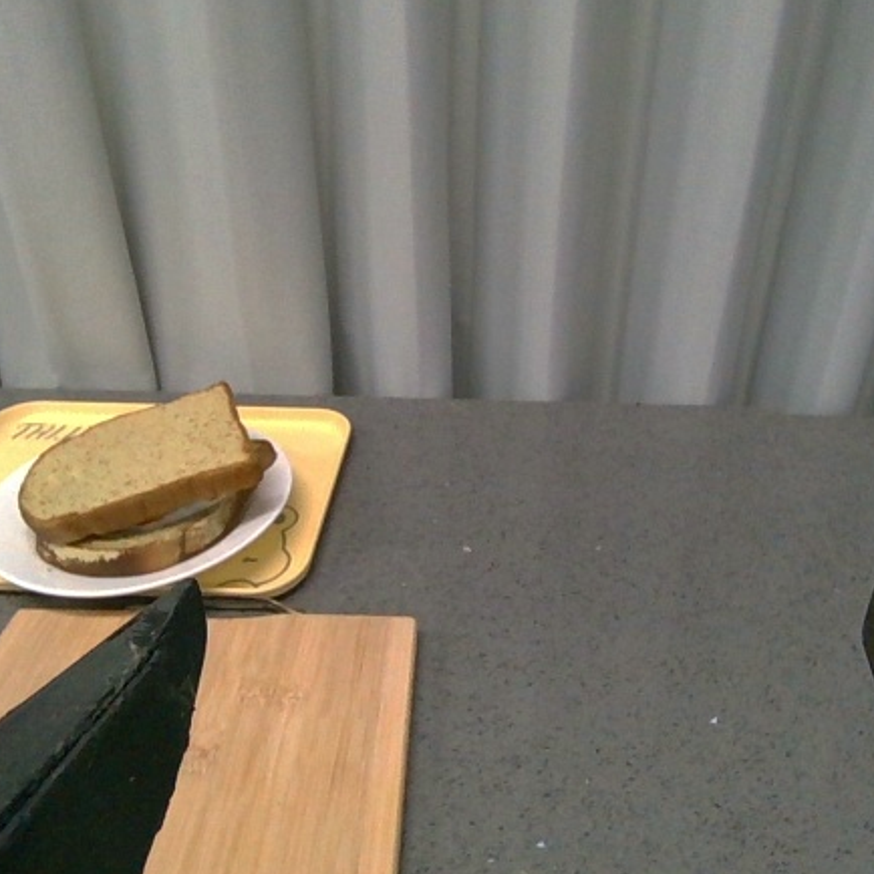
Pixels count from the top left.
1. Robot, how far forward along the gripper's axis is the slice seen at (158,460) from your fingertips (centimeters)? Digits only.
34.9
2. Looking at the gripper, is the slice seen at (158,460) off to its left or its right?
left
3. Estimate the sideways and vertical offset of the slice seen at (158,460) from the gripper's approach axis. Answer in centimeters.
19.5 to the left / 20.6 down
